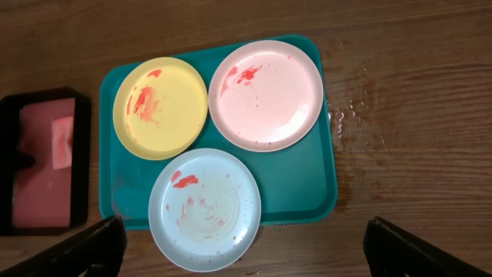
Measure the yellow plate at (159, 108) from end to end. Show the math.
Physical size ~ 18.4 cm
Opposite edges: (160, 58), (160, 158)
Size in pixels = 158 - 58 = 100 px
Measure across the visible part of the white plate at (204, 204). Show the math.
Physical size ~ 18.5 cm
Opposite edges: (149, 205), (260, 215)
Size in pixels = sqrt((260 - 149)**2 + (215 - 205)**2) = 111 px
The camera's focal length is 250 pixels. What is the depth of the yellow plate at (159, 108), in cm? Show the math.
Distance from the camera = focal length * physical size / size in pixels = 250 * 18.4 / 100 = 46.0 cm
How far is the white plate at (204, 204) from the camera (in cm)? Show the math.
Distance from the camera = focal length * physical size / size in pixels = 250 * 18.5 / 111 = 41.7 cm
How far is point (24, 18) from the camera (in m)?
0.57
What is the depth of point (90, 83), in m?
0.51
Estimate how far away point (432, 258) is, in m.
0.06
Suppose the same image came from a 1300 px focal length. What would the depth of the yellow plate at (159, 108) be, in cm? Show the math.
Distance from the camera = focal length * physical size / size in pixels = 1300 * 18.4 / 100 = 239.2 cm
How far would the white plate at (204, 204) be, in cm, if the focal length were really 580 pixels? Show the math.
Distance from the camera = focal length * physical size / size in pixels = 580 * 18.5 / 111 = 96.7 cm
